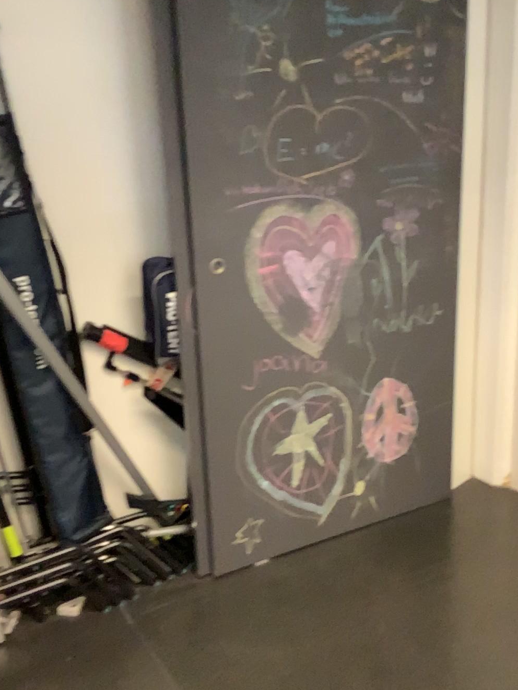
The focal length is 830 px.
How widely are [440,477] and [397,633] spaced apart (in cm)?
89

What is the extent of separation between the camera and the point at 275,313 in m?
2.63

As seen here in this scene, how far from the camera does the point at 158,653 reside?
2.41 metres

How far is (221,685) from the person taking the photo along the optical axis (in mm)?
2267

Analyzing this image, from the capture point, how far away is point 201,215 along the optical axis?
7.98ft

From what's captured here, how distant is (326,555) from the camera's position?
2.87m

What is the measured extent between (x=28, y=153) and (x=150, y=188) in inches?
14.7

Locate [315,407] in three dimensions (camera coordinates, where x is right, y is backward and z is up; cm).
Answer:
(19, -279, -21)

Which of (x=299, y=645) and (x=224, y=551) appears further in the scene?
(x=224, y=551)

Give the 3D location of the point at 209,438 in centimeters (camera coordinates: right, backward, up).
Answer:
(-16, -263, -30)

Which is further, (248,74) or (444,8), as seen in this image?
(444,8)

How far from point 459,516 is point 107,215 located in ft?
5.51

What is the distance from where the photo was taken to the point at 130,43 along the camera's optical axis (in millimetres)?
2468

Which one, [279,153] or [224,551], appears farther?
[224,551]

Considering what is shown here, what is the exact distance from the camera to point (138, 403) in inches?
110

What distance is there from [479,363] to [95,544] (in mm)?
1563

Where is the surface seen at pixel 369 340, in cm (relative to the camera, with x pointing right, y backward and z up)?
(38, -284, 2)

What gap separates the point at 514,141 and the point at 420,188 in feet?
1.26

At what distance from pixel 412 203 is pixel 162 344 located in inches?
38.3

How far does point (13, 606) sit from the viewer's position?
2545 mm

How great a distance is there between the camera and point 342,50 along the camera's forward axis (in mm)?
2503
